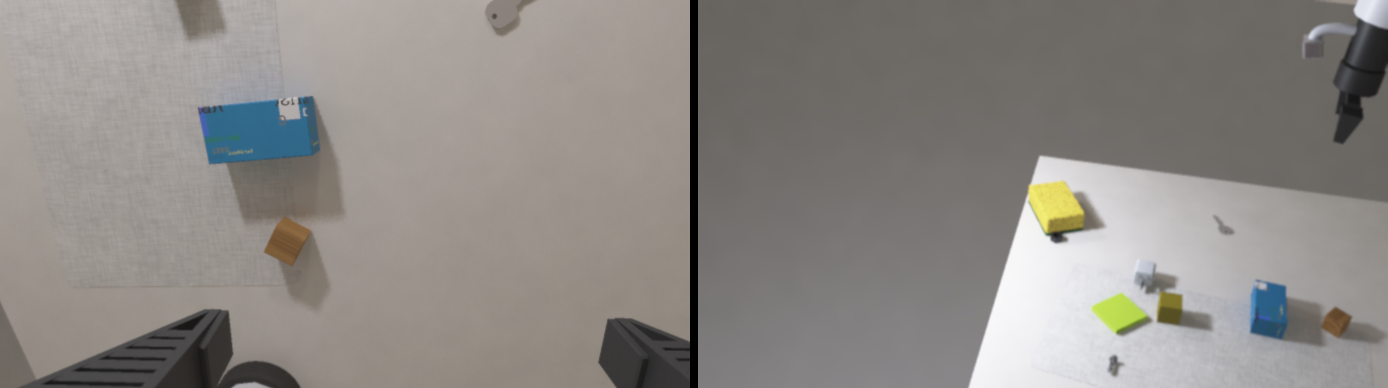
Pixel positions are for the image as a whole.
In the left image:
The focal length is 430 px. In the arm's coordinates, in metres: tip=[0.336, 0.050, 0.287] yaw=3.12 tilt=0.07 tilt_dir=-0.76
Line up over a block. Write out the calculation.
Block: at (287, 241)
Where the gripper would land: (409, 160)
Gap right in the picture ~ -0.101 m
Gap up in the picture ~ -0.067 m
Picture right, in the arm's axes = (cos(yaw), sin(yaw)) = (cos(3.12), sin(3.12)) = (-1.000, 0.022)
Picture up, in the arm's axes = (-sin(yaw), cos(yaw)) = (-0.022, -1.000)
Move = gap right * picture right + gap up * picture up = -0.101 * (-1.000, 0.022) + (-0.067) * (-0.022, -1.000) = (0.102, 0.065) m
New position = tip + move = (0.336, 0.050) + (0.102, 0.065) = (0.438, 0.115) m
Length of the move = sqrt(0.102**2 + 0.065**2) = 0.121 m
Already lined up (within 0.02 m)? 0.121 >= 0.02, so no
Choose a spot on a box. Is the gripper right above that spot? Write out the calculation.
Box: at (260, 130)
Where the gripper would land: (409, 160)
Gap right in the picture ~ -0.118 m
Gap up in the picture ~ 0.025 m
Picture right, in the arm's axes = (cos(yaw), sin(yaw)) = (cos(3.12), sin(3.12)) = (-1.000, 0.022)
Picture up, in the arm's axes = (-sin(yaw), cos(yaw)) = (-0.022, -1.000)
Move = gap right * picture right + gap up * picture up = -0.118 * (-1.000, 0.022) + 0.025 * (-0.022, -1.000) = (0.117, -0.028) m
New position = tip + move = (0.336, 0.050) + (0.117, -0.028) = (0.453, 0.022) m
Length of the move = sqrt(0.117**2 + (-0.028)**2) = 0.120 m
Lined up (within 0.02 m)? 0.120 >= 0.02, so no
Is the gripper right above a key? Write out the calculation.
Key: at (509, 5)
Where the gripper would land: (409, 160)
Gap right in the picture ~ 0.071 m
Gap up in the picture ~ 0.122 m
Picture right, in the arm's axes = (cos(yaw), sin(yaw)) = (cos(3.12), sin(3.12)) = (-1.000, 0.022)
Picture up, in the arm's axes = (-sin(yaw), cos(yaw)) = (-0.022, -1.000)
Move = gap right * picture right + gap up * picture up = 0.071 * (-1.000, 0.022) + 0.122 * (-0.022, -1.000) = (-0.074, -0.120) m
New position = tip + move = (0.336, 0.050) + (-0.074, -0.120) = (0.262, -0.070) m
Length of the move = sqrt((-0.074)**2 + (-0.120)**2) = 0.141 m
Lined up (within 0.02 m)? 0.141 >= 0.02, so no
